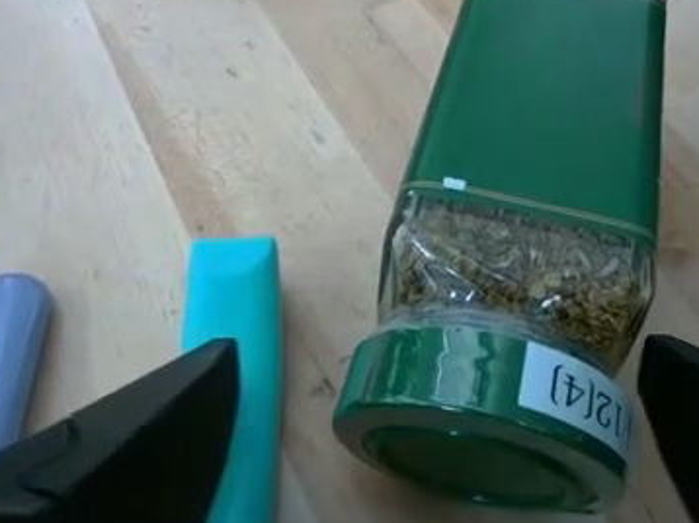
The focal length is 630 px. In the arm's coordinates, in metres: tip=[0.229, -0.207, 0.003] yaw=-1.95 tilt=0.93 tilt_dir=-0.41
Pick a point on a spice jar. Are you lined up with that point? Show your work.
Spice jar: at (485, 408)
Spot straight below the gripper: (443, 362)
Error right in the image ≈ 0.002 m
Error up in the image ≈ -0.016 m
Image right, in the arm's axes = (cos(yaw), sin(yaw)) = (cos(-1.95), sin(-1.95)) = (-0.370, -0.929)
Image up, in the arm's axes = (-sin(yaw), cos(yaw)) = (0.929, -0.370)
Move = error right · image right + error up · image up = 0.002 · (-0.370, -0.929) + (-0.016) · (0.929, -0.370) = (-0.016, 0.004) m
Goal = tip + move = (0.229, -0.207) + (-0.016, 0.004) = (0.213, -0.203) m
Distance to move = √((-0.016)² + 0.004²) = 0.016 m
Lined up (within 0.02 m)? 0.016 < 0.02, so yes
